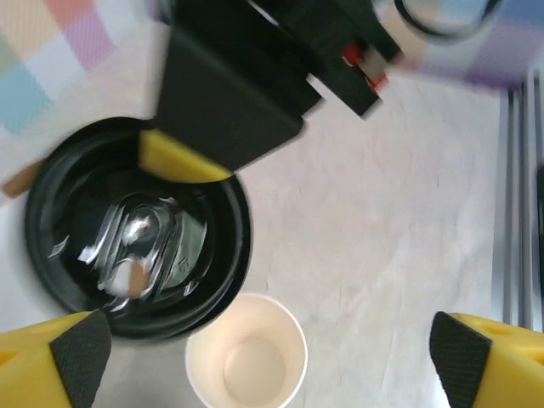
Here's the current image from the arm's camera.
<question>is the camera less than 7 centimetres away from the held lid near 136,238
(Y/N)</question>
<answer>N</answer>
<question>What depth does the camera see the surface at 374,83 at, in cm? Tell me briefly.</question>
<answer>Measured from the camera, the surface at 374,83 is 10.5 centimetres away.</answer>
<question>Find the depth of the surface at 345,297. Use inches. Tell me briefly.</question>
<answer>The depth of the surface at 345,297 is 14.6 inches.</answer>
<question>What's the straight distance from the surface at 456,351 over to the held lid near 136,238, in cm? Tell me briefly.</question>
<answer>Going straight from the surface at 456,351 to the held lid near 136,238 covers 12.0 centimetres.</answer>
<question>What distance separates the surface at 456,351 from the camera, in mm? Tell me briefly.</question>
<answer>Measured from the camera, the surface at 456,351 is 82 millimetres away.</answer>
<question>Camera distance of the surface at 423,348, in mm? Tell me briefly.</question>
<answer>From the lens, the surface at 423,348 is about 341 millimetres away.</answer>
